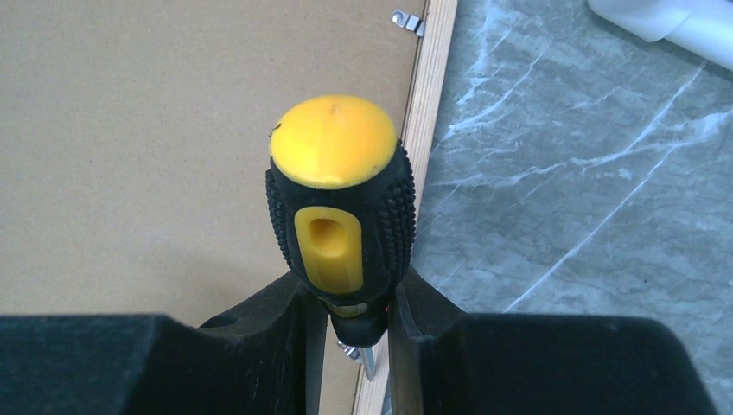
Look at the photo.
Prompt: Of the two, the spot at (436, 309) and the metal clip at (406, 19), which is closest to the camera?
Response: spot at (436, 309)

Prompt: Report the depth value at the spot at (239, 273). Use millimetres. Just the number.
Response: 230

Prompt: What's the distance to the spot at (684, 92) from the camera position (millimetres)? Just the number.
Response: 217

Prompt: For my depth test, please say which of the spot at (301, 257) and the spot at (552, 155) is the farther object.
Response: spot at (552, 155)

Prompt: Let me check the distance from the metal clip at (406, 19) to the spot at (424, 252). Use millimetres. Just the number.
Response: 137

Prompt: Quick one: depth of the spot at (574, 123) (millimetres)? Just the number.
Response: 222

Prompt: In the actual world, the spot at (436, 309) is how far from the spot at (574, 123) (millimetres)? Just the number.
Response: 187

